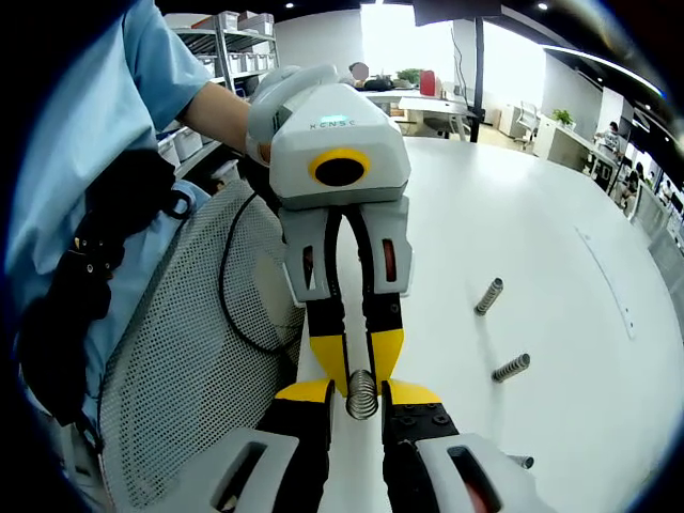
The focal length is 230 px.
The z-distance from the camera to the spot at <224, 363> is 18.9 cm.
From where the picture was taken, the spot at <369, 373> is about 14.1 cm away.
As for the spot at <471, 299> and the spot at <480, 145>, the farther away is the spot at <480, 145>.
The estimated depth of the spot at <319, 370> from the camera is 21.9 cm.
From the viewpoint of this photo, the spot at <293, 183> is 10.3 cm away.
The spot at <363, 213> is at a depth of 13.7 cm.
